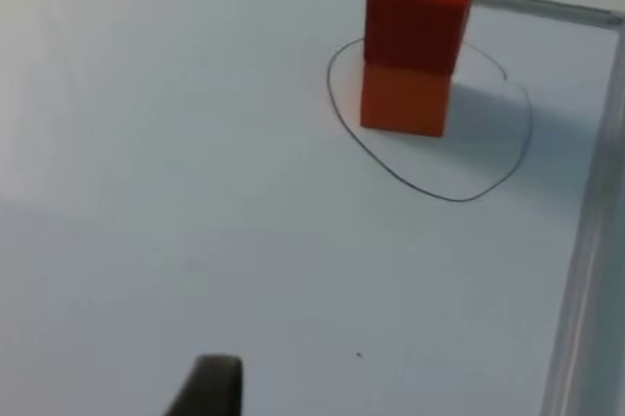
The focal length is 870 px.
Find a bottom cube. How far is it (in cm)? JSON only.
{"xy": [403, 101], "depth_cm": 49.3}
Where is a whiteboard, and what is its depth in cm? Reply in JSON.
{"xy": [94, 177], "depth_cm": 50.5}
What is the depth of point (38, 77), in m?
0.568
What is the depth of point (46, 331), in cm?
43.8
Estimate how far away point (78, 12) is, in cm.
61.1
